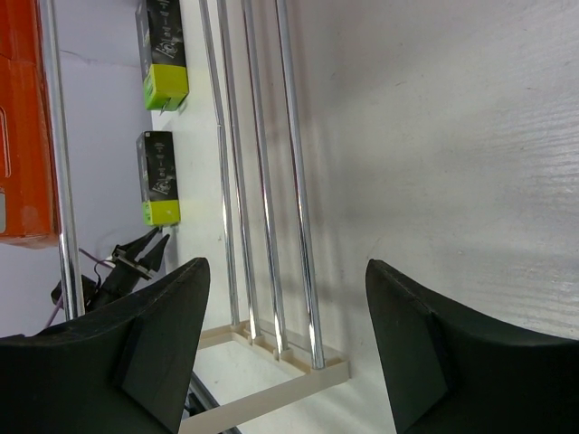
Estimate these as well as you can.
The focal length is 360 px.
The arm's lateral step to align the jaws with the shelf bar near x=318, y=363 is 27 mm right.
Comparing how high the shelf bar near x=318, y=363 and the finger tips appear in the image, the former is lower.
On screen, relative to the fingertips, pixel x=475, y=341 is lower.
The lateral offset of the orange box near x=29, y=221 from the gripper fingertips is 135 mm left.
